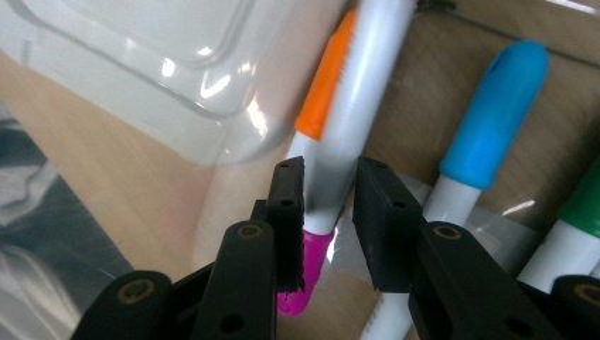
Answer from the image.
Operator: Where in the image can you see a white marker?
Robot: (368, 85)
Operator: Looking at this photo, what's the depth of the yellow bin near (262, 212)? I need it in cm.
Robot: I can't see the yellow bin here.
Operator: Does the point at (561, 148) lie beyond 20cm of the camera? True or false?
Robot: false
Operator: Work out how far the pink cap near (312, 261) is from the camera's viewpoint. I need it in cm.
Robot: 10.6cm
